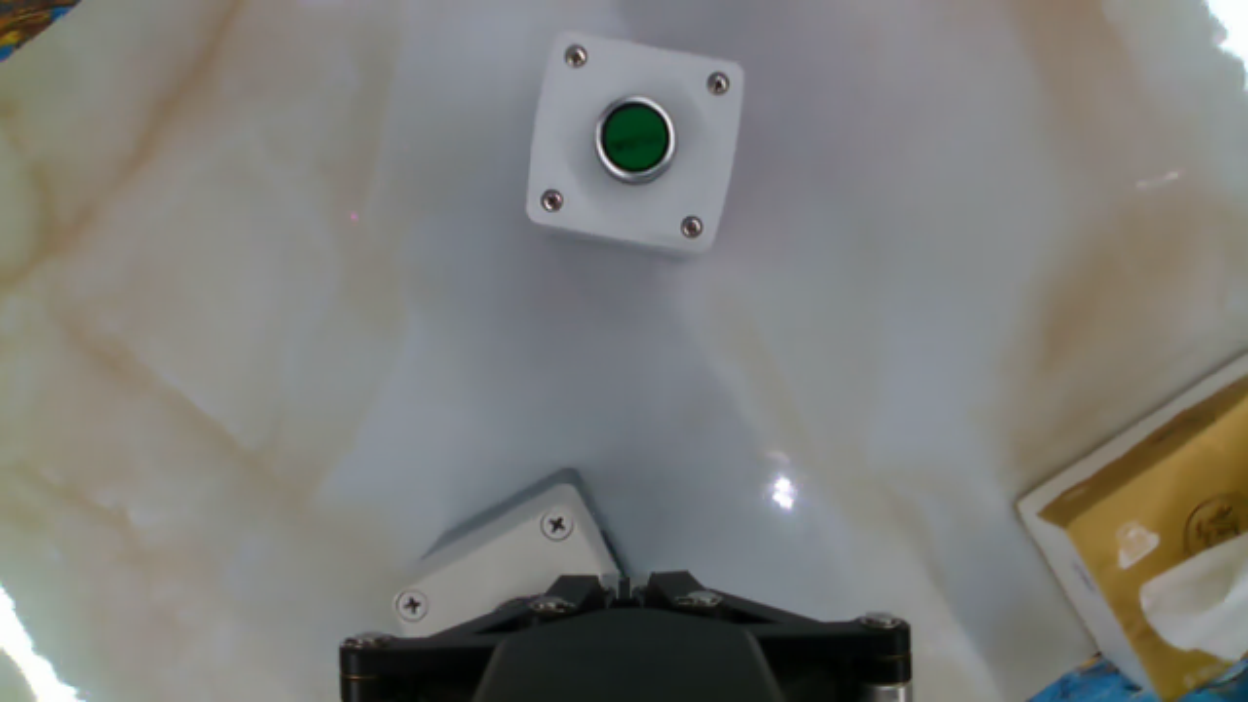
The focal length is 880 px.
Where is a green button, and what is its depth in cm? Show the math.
Position in the image: (634, 135)
Edge pixels: (636, 100), (636, 180)
Span in the image = 180 − 100 = 80 px
True span ≈ 2.8 cm
Distance = focal length × true span ÷ span in the image = 880 × 2.8 ÷ 80 = 30.8 cm
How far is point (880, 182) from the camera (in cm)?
40.0
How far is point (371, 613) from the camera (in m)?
0.41
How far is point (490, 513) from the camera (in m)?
0.41
